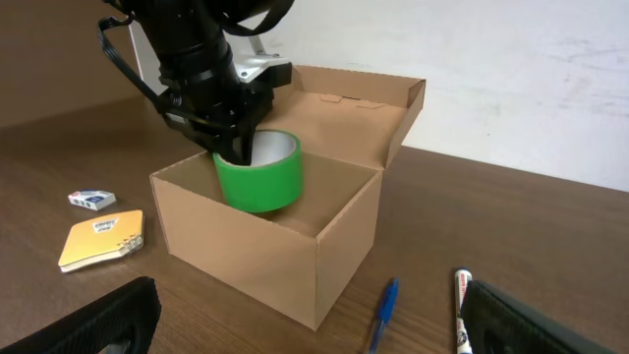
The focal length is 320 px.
need to line the fingers up with the box at (x=285, y=254), which way, left or right?
left
Left or right: which way must the jaws travel to line up with the blue pen?
right
Which one's nearer to the gripper jaws — the tape roll or the yellow spiral notepad?
tape roll
I'd like the distance from the camera to the blue pen. Answer in m. Leave out the unit.
0.294
